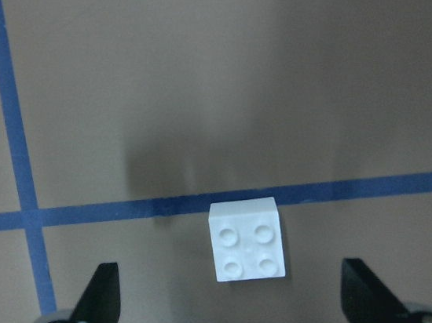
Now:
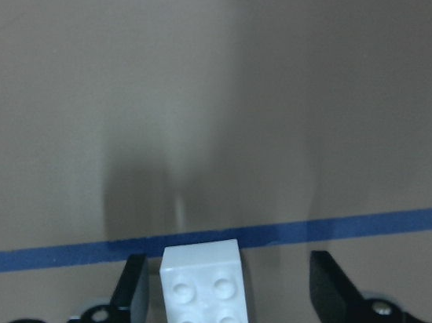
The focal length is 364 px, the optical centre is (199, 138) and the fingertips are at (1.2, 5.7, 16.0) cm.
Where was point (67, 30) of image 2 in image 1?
[129, 16]
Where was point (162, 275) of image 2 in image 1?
[210, 222]
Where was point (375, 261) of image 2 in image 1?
[401, 219]
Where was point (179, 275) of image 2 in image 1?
[225, 222]
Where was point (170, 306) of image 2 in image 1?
[217, 248]
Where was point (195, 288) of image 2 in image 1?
[238, 233]
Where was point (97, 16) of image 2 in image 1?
[154, 5]
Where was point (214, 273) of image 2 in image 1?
[255, 221]
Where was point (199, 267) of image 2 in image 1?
[242, 216]
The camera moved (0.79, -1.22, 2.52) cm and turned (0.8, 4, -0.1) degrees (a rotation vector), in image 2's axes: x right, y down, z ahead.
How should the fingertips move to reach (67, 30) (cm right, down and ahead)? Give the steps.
Match in image 1: (129, 16)
Lens distortion: small
Corrected for the turn = (129, 16) rotated by (-0.8, -4, 0.1) degrees = (103, 20)
Disparity in x = 103 - 67 = 36 px
Pixels from centre = 103 - 199 = -96 px
Depth = (focal length × move right - pixels from centre × move ahead) / disparity = (364 × 0.79 - (-96) × 2.52) / 36 = (287.56 - (-241.92)) / 36 = 529.48 / 36 = 14.7 cm
Right of the camera = (x - centre x) × depth / focal length = (67 - 199) × 14.7 / 364 = -5.3 cm
Down from the camera = (y - centre y) × depth / focal length = (30 - 138) × 14.7 / 364 = -4.4 cm
Offset = (right, down, depth) - fingertips = (-5.3, -4.4, 14.7) - (1.2, 5.7, 16.0) = (-6.5, -10.1, -1.3) cm
Between the fingers? no
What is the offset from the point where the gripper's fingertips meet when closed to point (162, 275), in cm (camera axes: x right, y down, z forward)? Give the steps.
Match in image 1: (210, 222)
Lens distortion: small
Corrected for the turn = (210, 222) rotated by (-0.8, -4, 0.1) degrees = (184, 227)
Disparity in y = 227 - 275 = -48 px
Pixels from centre = 227 - 138 = 89 px
Depth = (focal length × move down - pixels from centre × move ahead) / disparity = (364 × (-1.22) - 89 × 2.52) / (-48) = (-444.08 - 224.28) / (-48) = -668.36 / (-48) = 13.9 cm
Right of the camera = (x - centre x) × depth / focal length = (162 - 199) × 13.9 / 364 = -1.4 cm
Down from the camera = (y - centre y) × depth / focal length = (275 - 138) × 13.9 / 364 = 5.2 cm
Offset = (right, down, depth) - fingertips = (-1.4, 5.2, 13.9) - (1.2, 5.7, 16.0) = (-2.6, -0.5, -2.1) cm
Between the fingers? maybe
